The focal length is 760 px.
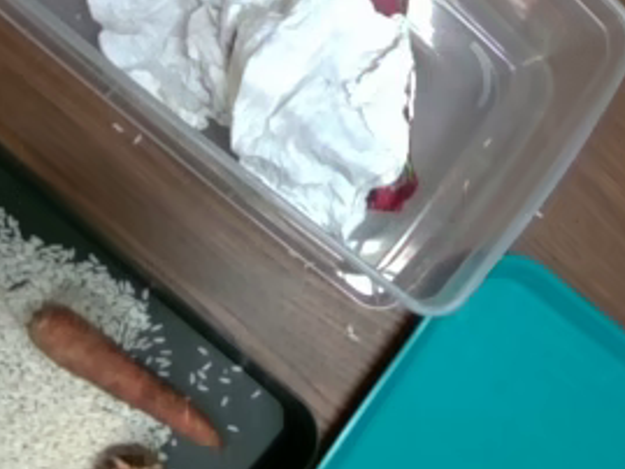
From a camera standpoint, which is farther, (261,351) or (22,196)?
(261,351)

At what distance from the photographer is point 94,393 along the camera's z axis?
1.341 feet

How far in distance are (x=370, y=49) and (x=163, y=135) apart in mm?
122

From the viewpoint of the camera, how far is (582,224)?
1.585ft

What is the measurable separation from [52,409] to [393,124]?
23.6cm

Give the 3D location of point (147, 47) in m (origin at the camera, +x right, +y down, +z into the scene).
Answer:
(-0.087, -0.099, 0.401)

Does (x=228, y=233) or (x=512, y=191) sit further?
(x=228, y=233)

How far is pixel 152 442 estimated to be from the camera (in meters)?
0.418

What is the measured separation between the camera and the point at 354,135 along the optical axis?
39.2cm

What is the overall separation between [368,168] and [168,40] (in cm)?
12.6

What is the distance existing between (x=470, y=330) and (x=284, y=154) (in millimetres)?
166

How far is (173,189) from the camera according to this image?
0.422m

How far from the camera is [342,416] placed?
447mm

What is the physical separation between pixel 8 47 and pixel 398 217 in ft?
0.766

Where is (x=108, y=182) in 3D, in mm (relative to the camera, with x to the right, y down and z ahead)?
(-111, -29, 414)

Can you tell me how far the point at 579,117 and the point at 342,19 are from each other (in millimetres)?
129

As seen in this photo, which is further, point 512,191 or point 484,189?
point 484,189

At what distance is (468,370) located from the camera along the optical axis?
463 millimetres

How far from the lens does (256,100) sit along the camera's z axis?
15.00 inches

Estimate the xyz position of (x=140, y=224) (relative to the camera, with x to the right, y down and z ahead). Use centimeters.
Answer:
(-9.5, -0.6, 41.8)

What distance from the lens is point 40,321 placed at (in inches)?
15.00
